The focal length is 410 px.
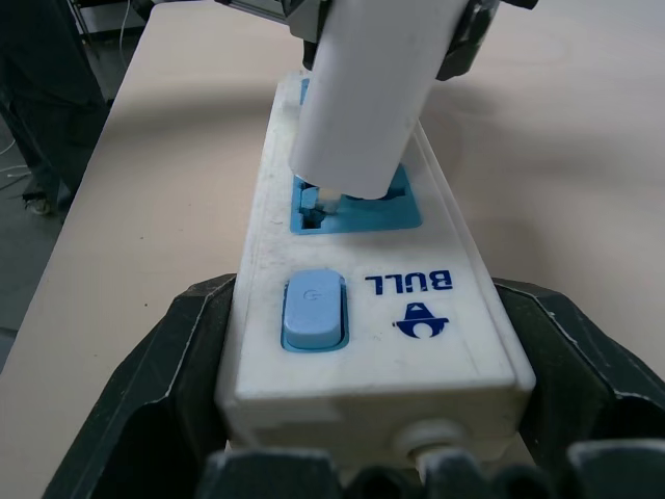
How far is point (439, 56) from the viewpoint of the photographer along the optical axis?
7.1cm

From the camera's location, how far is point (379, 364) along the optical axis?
0.070 m

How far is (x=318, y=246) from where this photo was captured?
9.2 cm

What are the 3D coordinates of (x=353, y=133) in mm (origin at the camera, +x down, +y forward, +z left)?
(-22, 77, -5)

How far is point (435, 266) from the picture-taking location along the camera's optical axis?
8.5 cm

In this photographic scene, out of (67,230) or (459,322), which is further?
(67,230)

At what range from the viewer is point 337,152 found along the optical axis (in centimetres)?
7.9

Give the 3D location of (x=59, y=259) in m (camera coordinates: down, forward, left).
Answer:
(0.004, 0.165, 0.109)

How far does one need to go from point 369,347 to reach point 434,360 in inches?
0.44

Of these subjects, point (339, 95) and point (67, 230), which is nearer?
point (339, 95)

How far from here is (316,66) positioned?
0.249 ft

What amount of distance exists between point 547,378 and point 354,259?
0.042 metres

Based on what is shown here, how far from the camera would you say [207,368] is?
0.067 metres

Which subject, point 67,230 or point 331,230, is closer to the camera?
point 331,230

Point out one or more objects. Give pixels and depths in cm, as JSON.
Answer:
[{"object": "switch", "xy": [312, 309], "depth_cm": 7.5}, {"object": "power strip", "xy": [374, 301], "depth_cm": 7.9}]

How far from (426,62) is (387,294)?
0.139 ft

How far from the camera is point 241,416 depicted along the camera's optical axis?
67 millimetres

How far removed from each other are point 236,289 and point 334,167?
0.104 feet
